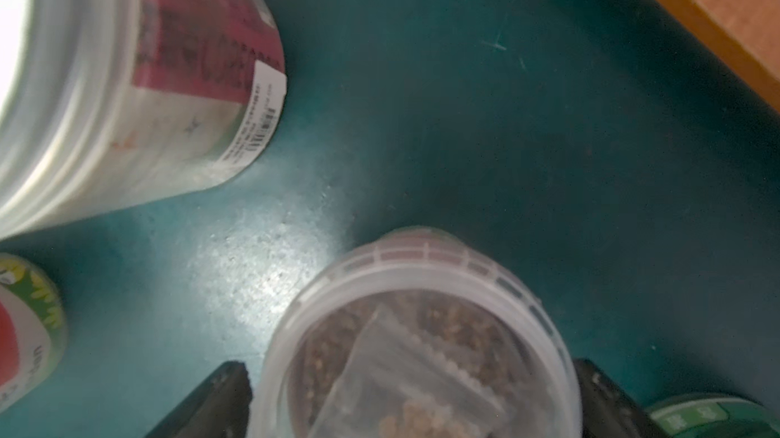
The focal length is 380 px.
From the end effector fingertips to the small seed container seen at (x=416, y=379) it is 2 centimetres.
